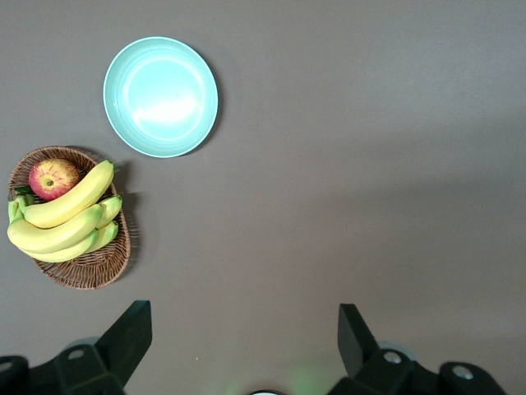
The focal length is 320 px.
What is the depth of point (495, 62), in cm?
53.9
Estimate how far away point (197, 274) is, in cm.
63.9
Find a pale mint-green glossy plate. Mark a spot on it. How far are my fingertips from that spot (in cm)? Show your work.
Where the fingertips would meet: pixel (245, 321), depth ≈ 16.4 cm
Pale mint-green glossy plate: pixel (159, 84), depth ≈ 55.5 cm
Forward = object depth - fingertip depth = 55.5 - 16.4 = 39.1 cm
Right of the fingertips ≈ -17.5 cm
Down from the fingertips ≈ -26.6 cm
Total distance = sqrt(forward^2 + right^2 + down^2) = sqrt(39.1^2 + (-17.5)^2 + (-26.6)^2) = 50.4 cm
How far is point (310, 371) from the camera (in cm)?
68.5
